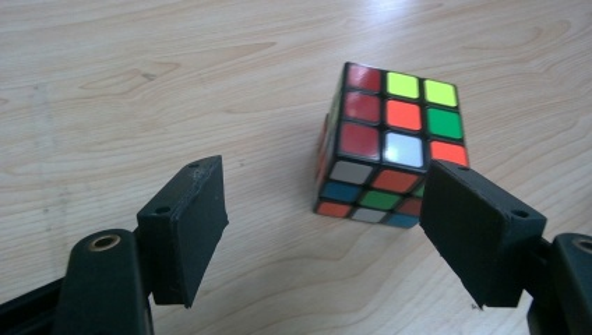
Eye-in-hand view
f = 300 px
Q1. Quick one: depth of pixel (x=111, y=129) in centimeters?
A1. Roughly 17.6 centimeters from the viewpoint.

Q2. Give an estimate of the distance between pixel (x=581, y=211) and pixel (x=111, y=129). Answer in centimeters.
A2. I'd say 28.9 centimeters.

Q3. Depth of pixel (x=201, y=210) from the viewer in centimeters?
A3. I'd estimate 8.0 centimeters.

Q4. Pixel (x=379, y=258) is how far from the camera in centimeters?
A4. Its depth is about 15.7 centimeters.

